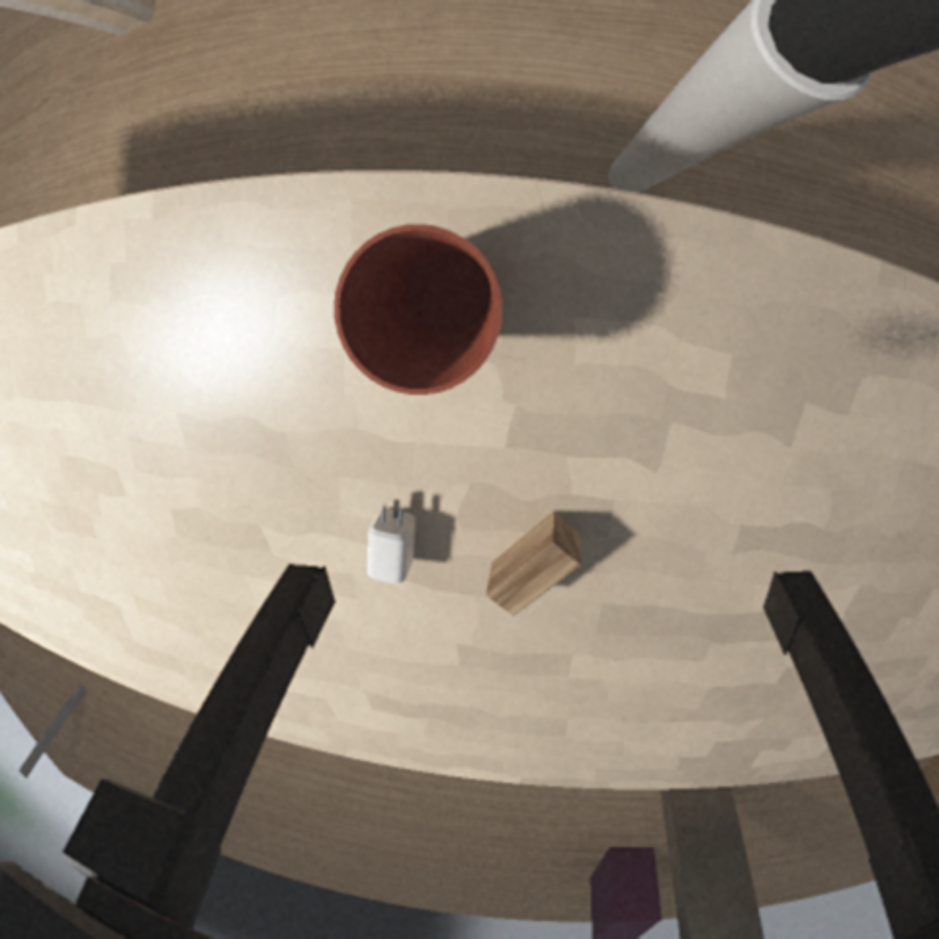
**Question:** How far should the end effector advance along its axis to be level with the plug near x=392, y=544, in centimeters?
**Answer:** 19.3 cm

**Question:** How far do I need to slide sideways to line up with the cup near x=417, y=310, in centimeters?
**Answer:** 8.6 cm to the left

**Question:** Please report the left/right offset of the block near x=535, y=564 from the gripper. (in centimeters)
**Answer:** 1.1 cm to the left

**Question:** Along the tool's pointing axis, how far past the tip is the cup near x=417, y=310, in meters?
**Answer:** 0.229 m

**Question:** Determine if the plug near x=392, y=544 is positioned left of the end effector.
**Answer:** yep

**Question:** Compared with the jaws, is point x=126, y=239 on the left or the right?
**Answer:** left

